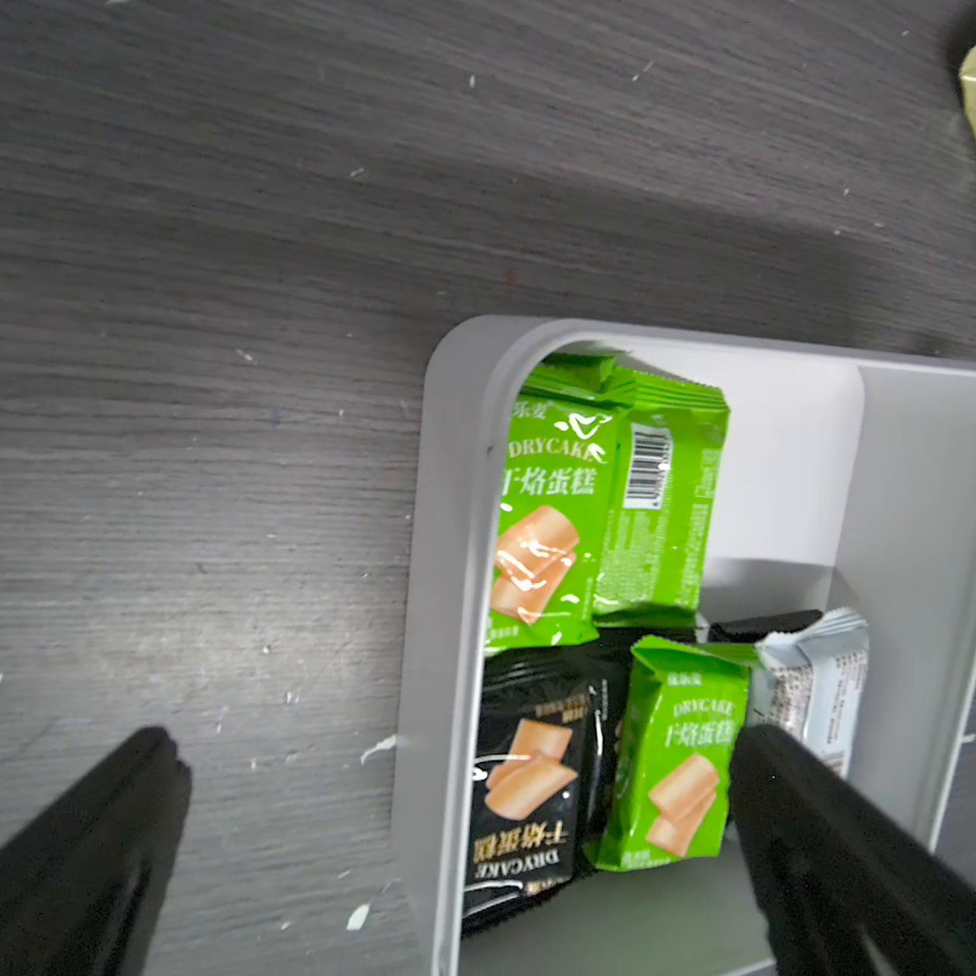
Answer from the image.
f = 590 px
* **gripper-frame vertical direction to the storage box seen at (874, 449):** Down.
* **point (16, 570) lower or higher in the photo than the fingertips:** Higher.
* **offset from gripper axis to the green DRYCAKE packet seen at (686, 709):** Right: 8.1 cm / down: 7.4 cm.
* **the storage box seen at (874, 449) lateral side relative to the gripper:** Right.
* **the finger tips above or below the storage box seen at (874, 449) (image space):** Below.
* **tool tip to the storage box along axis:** 14.1 cm.
